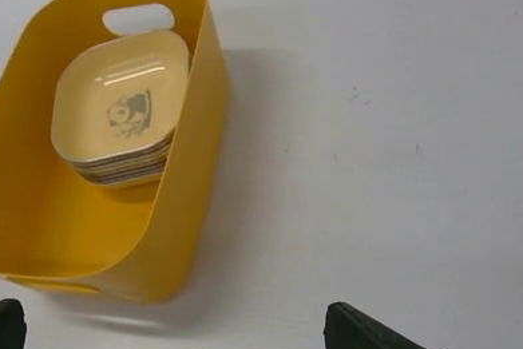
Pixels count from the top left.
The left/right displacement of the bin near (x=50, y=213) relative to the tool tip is 149 millimetres left.
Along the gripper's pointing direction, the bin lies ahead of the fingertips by 306 millimetres.
